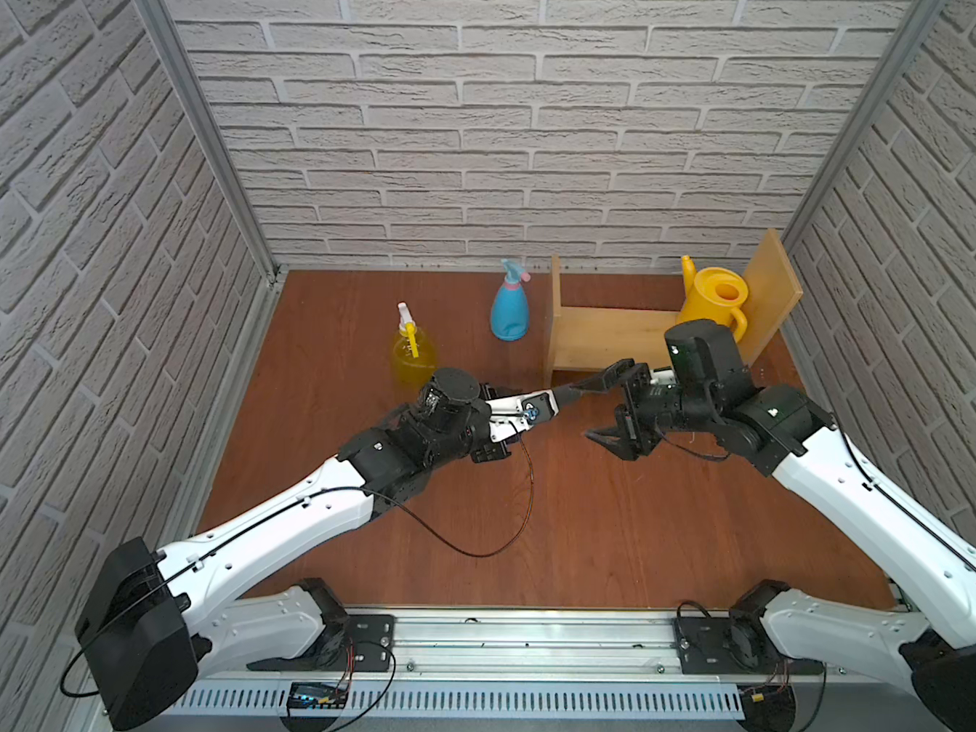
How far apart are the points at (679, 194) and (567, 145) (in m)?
0.273
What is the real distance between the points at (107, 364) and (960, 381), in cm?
122.0
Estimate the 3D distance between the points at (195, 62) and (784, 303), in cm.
105.1
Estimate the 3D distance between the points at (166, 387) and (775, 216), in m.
1.243
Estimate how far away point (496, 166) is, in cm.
105.7
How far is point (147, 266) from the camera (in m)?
0.828
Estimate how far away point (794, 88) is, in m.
0.931
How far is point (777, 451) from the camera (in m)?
0.493
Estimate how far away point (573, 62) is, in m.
0.899
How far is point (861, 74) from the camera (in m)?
0.913
